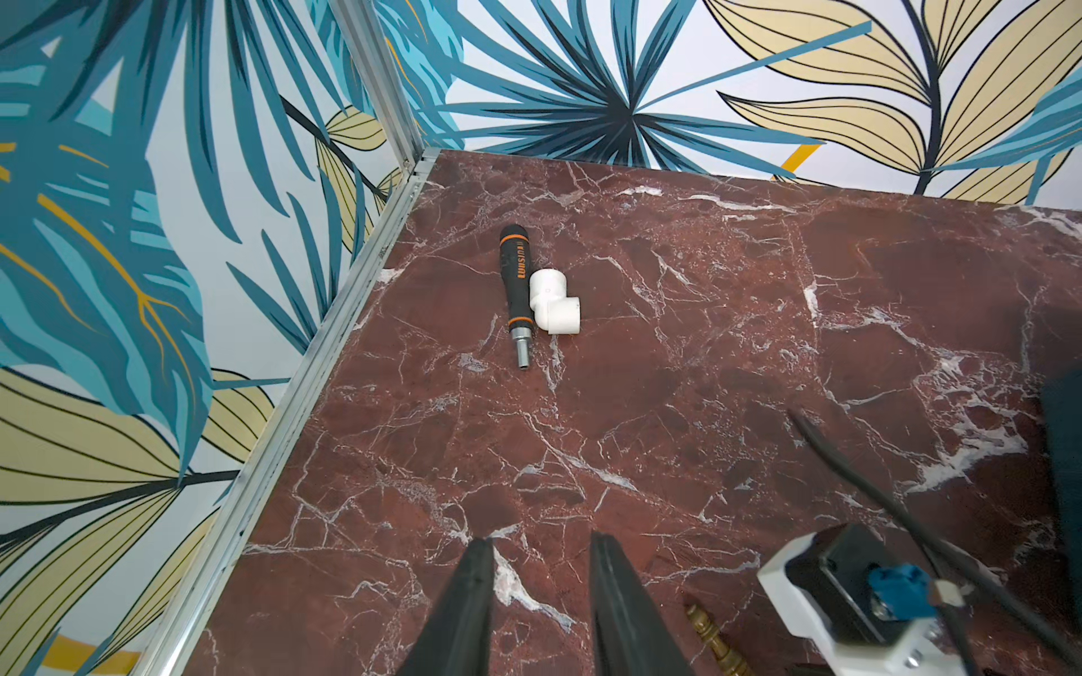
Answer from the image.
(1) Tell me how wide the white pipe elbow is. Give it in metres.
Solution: 0.049 m
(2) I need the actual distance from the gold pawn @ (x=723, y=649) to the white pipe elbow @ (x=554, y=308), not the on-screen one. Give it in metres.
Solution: 0.271 m
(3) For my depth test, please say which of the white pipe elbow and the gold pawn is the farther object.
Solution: the white pipe elbow
